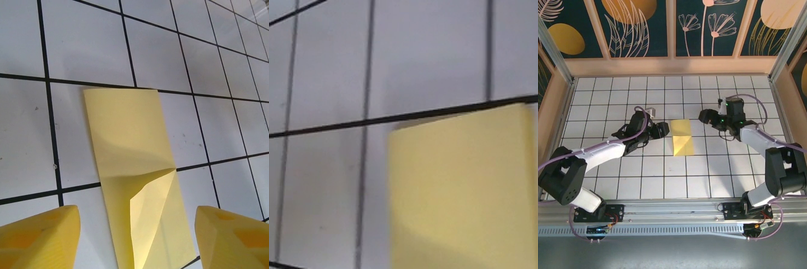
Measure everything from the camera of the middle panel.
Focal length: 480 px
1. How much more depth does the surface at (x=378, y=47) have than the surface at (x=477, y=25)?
By about 6.2cm.
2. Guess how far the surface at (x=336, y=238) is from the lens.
Looks like 31.9cm.
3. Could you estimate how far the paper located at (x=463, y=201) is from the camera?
Depth: 24.1cm.
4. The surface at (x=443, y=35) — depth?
26.8cm, roughly.
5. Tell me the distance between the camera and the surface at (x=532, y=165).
I'd estimate 21.3cm.
